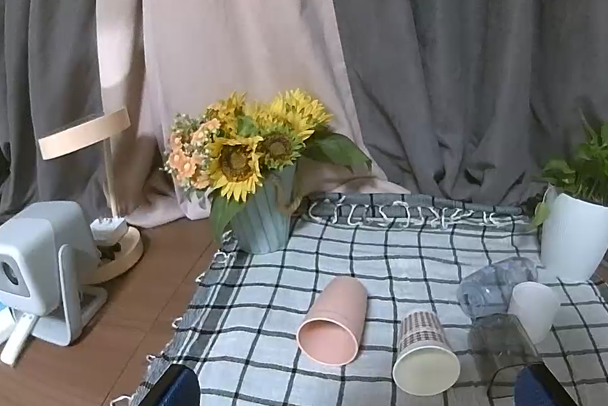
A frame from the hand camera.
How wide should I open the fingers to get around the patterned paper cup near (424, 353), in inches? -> 2.5in
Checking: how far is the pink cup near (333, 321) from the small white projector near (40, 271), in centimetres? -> 41.1cm
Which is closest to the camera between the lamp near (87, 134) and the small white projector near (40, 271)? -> the small white projector
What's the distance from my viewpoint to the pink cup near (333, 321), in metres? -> 0.424m
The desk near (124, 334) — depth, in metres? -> 0.495m
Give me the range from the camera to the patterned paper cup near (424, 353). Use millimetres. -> 400mm
